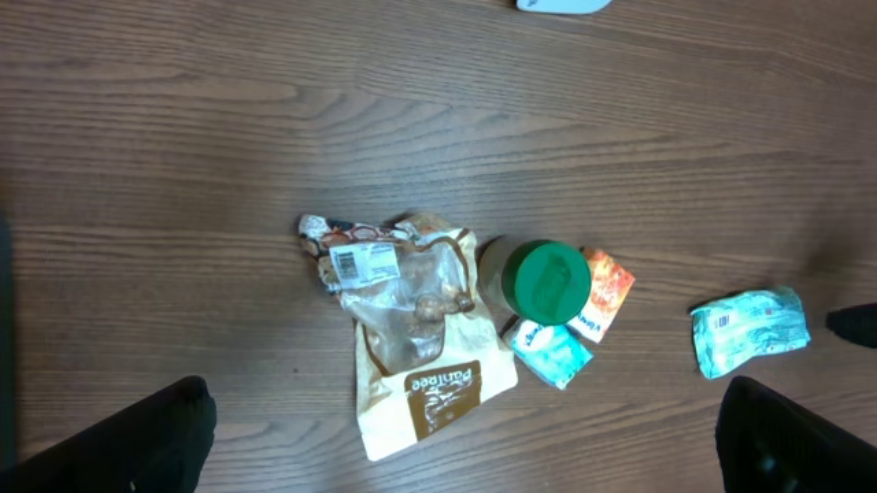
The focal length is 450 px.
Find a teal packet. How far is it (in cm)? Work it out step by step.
Location: (747, 329)
Edges: (693, 346), (803, 310)
Span in pixels = √((803 − 693)² + (346 − 310)²) = 116 px
Real span ≈ 12.9 cm
Distance = focal length × real span / span in pixels = 450 × 12.9 / 116 = 50.0 cm
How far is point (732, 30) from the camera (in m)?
0.46
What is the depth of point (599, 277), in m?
0.41
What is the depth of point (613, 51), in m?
0.43
